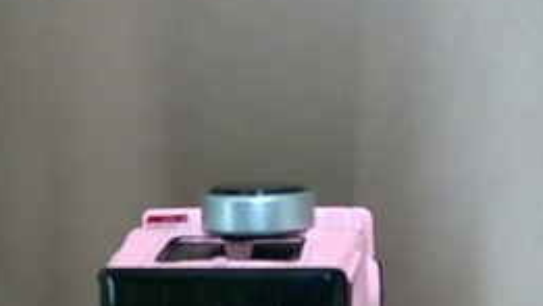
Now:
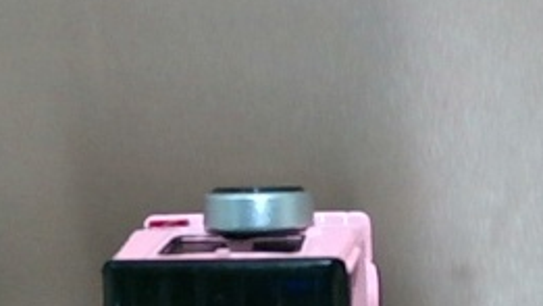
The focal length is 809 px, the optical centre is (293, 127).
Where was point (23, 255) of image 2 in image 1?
out of view
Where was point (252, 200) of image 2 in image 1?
moved
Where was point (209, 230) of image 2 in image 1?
moved
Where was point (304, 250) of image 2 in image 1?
moved
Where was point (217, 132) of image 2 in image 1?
out of view
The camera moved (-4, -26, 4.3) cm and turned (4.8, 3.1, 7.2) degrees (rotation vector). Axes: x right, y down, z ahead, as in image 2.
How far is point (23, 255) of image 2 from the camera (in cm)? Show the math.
In image 1: out of view, so can't triangulate
Estimated depth ≈ 18.7 cm
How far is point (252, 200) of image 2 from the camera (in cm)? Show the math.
In image 1: it moved, so can't triangulate
Estimated depth ≈ 14.0 cm
